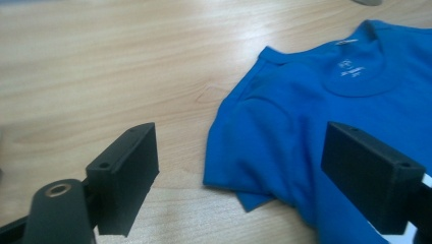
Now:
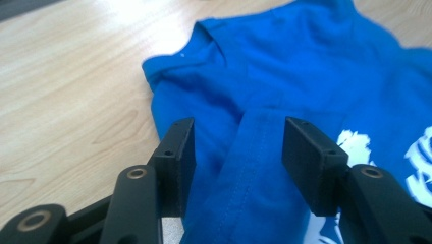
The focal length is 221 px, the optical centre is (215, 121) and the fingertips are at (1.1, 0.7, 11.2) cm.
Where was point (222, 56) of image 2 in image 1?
[382, 56]
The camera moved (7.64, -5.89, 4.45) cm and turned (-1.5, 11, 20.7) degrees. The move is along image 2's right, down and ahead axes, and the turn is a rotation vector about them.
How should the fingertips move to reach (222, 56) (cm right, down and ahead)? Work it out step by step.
Same point in image 1: (382, 56)
Lens distortion: small
Corrected for the turn = (382, 56) rotated by (1.5, -11, -20.7) degrees = (295, 14)
Shift in x = 295 - 222 = 73 px
Pixels from centre = 295 - 215 = 80 px
Depth = (focal length · move right - pixels from centre · move ahead) / shift = (221 · 7.64 - 80 · 4.45) / 73 = (1688.44 - 356) / 73 = 1332.44 / 73 = 18.3 cm
Right of the camera = (x - centre x) · depth / focal length = (222 - 215) · 18.3 / 221 = 0.6 cm
Down from the camera = (y - centre y) · depth / focal length = (56 - 121) · 18.3 / 221 = -5.4 cm
Offset = (right, down, depth) - fingertips = (0.6, -5.4, 18.3) - (1.1, 0.7, 11.2) = (-0.5, -6.1, 7.1) cm
If I closed now, would that point be between the fingertips? no
